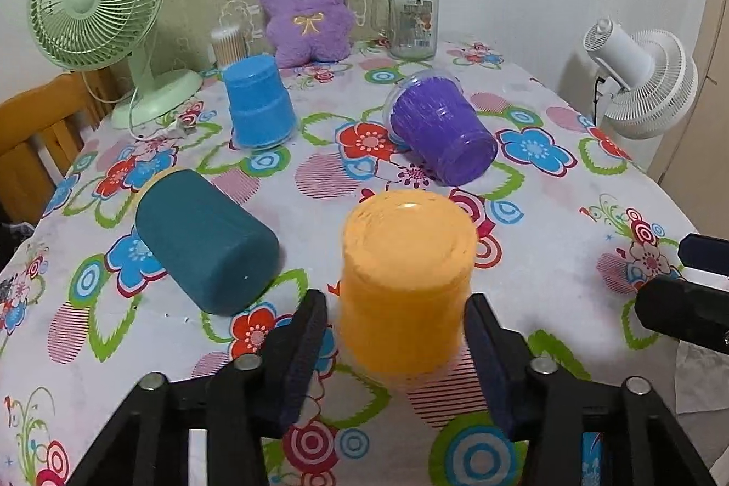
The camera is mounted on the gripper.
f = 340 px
### If the white fan seen at (644,80) and the orange cup seen at (406,288) traded places, would the white fan seen at (644,80) end up to the right or left of the orange cup seen at (406,288)?
Left

### Which would use up more space in a suitcase: the purple plush toy seen at (307,0) or the blue cup seen at (258,107)?
The purple plush toy

### Suppose the orange cup seen at (406,288) and the blue cup seen at (258,107) switched positions. On which side of the orange cup seen at (406,288) would the blue cup seen at (258,107) then be, right or left?
Right

### If a short strip of tape had to go all the way around its width, which is it less likely to reach around, the purple plush toy seen at (307,0) or the blue cup seen at (258,107)?
The purple plush toy

### To give the purple cup seen at (440,126) more sideways clearance from the blue cup seen at (258,107), which way should the purple cup seen at (440,126) be slid in the image, left or right?
Right

### Making a collage where they overlap and the real depth order is kept, which of the blue cup seen at (258,107) or the white fan seen at (644,80) goes behind?
The white fan

